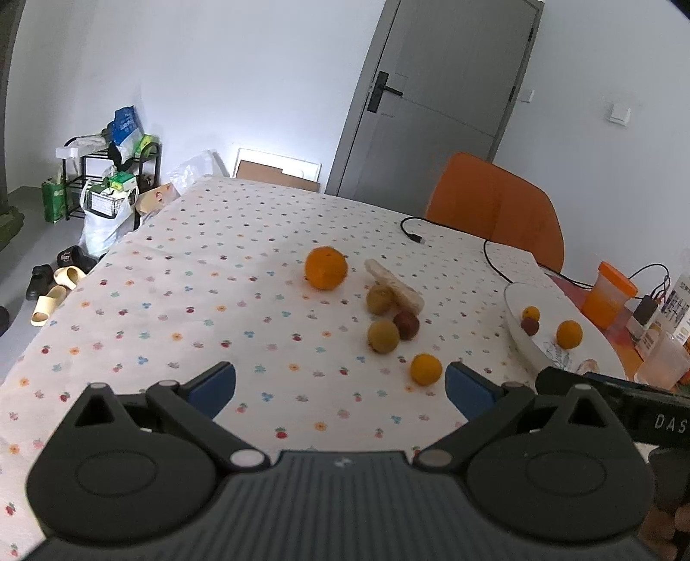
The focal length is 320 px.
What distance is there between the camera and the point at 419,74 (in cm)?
139.8

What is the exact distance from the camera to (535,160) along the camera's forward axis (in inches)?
51.41

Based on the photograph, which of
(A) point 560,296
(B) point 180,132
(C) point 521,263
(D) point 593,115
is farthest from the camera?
(B) point 180,132

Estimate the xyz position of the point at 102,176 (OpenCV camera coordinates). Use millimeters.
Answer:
(-1400, -650, 1395)

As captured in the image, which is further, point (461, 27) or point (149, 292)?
point (461, 27)

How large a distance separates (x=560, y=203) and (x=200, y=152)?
1836mm

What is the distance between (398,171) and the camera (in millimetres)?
1702

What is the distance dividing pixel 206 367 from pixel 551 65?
6.416ft

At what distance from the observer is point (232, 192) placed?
466 mm

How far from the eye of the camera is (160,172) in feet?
5.203

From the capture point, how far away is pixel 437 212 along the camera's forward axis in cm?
73.6

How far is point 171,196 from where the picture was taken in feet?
4.852

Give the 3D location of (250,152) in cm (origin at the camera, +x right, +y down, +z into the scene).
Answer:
(-50.7, -73.6, 158.2)

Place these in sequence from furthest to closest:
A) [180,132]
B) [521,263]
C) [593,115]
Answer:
[180,132] → [593,115] → [521,263]

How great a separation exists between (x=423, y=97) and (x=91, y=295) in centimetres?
175.2

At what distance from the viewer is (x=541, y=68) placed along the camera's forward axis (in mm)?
1205

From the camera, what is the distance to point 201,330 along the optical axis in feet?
0.738

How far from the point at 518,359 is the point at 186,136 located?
1.855m

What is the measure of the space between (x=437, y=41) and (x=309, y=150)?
95.6cm

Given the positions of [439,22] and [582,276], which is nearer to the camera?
[582,276]

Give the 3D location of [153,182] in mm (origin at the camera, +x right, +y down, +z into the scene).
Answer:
(-1114, -620, 1573)

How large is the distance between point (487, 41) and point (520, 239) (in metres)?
1.358

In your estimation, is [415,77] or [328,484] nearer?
[328,484]
